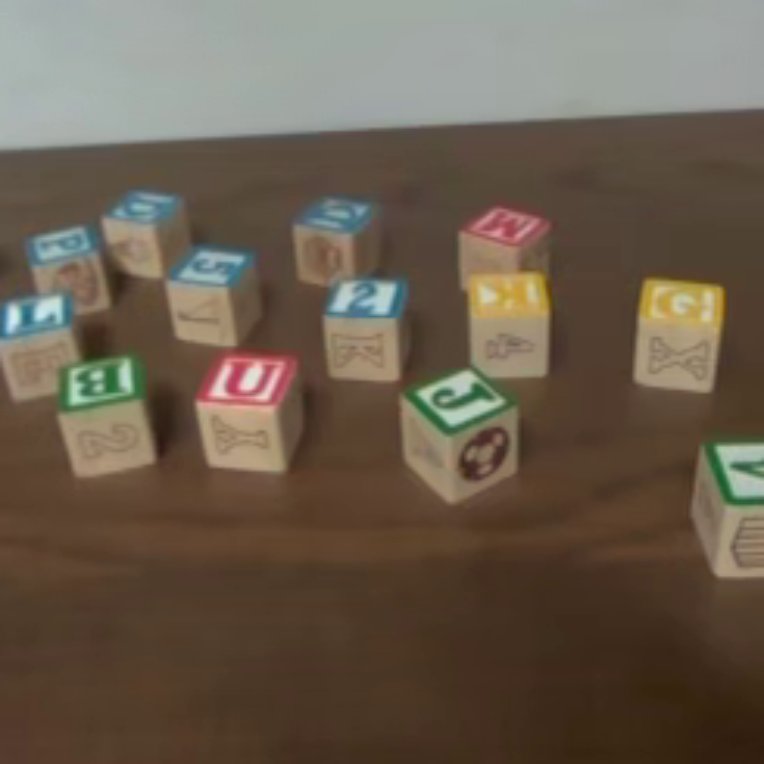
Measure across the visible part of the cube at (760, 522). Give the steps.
True size: about 3.9 cm
Edge pixels: (760, 444), (760, 575)
Size in the image = 575 - 444 = 131 px
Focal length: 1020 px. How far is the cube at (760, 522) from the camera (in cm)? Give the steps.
Depth = focal length * true size / size in the image = 1020 * 3.9 / 131 = 30.4 cm
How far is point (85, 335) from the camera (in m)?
0.449
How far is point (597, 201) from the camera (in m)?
0.527
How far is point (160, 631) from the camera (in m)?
0.308
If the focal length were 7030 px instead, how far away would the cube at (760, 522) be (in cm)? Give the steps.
Depth = focal length * true size / size in the image = 7030 * 3.9 / 131 = 209.3 cm
